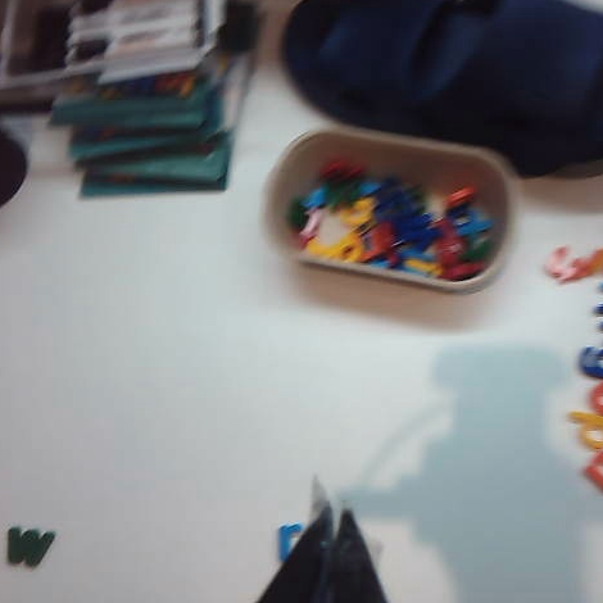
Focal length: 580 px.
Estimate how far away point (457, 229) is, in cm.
46.9
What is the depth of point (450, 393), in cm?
43.8
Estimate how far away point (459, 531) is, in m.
0.406
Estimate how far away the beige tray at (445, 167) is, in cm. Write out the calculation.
Physical span ≈ 18.8 cm
Edges: (267, 187), (511, 227)
Apparent span = √((511 - 267)² + (227 - 187)²) = 247 px
Distance from the camera = focal length × physical span / apparent span = 580 × 18.8 / 247 = 44.1 cm
